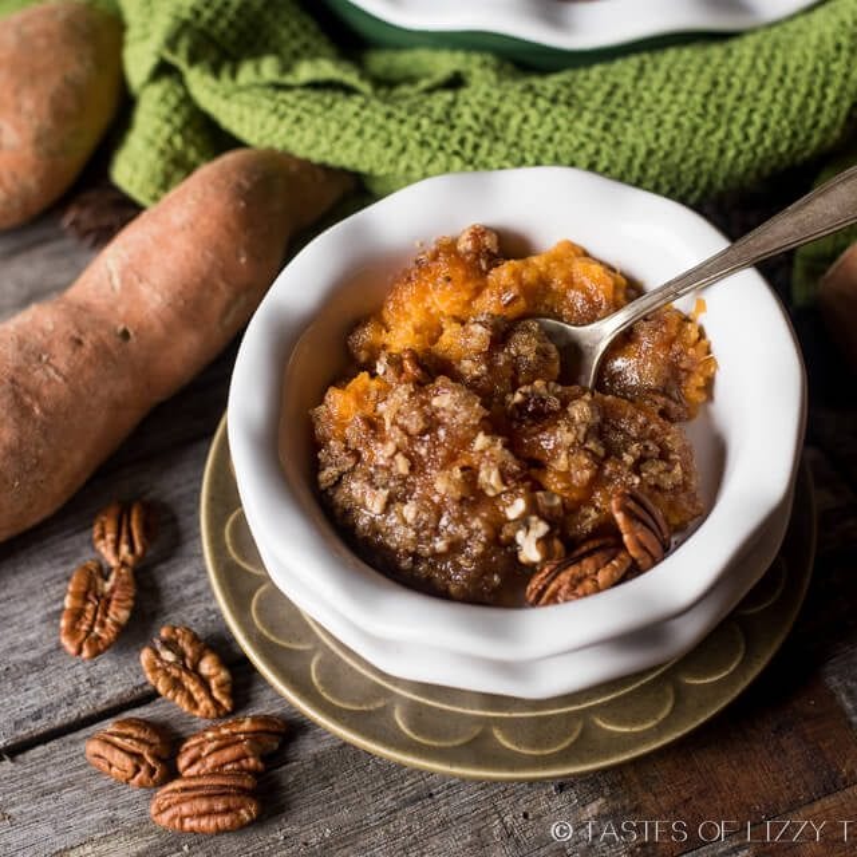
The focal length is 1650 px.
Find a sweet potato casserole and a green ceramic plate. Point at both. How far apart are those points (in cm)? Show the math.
Sweet potato casserole: pixel (509, 431), depth: about 41.7 cm
Green ceramic plate: pixel (485, 715), depth: about 42.2 cm
Difference in the image plane: about 7.3 cm
Depth difference = 42.2 - 41.7 = 0.5 cm
Straight-line distance = sqrt(difference in the image plane^2 + depth difference^2) = sqrt(7.3^2 + 0.5^2) = 7.3 cm
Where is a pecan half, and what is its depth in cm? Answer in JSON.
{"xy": [206, 804], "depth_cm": 42.9}
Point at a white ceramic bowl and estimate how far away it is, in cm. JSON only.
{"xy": [525, 220], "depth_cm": 45.0}
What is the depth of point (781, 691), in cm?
44.5
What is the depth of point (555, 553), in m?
0.40
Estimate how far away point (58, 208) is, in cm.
56.3
